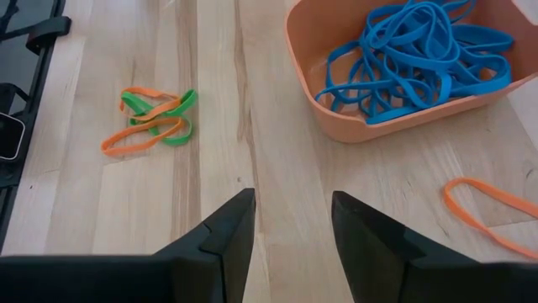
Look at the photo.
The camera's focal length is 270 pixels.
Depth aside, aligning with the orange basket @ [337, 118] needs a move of 2.7 cm right and 2.0 cm up.
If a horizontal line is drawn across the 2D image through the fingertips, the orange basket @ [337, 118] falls above it.
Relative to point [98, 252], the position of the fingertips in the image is higher.
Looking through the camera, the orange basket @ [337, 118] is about 15.3 cm away.
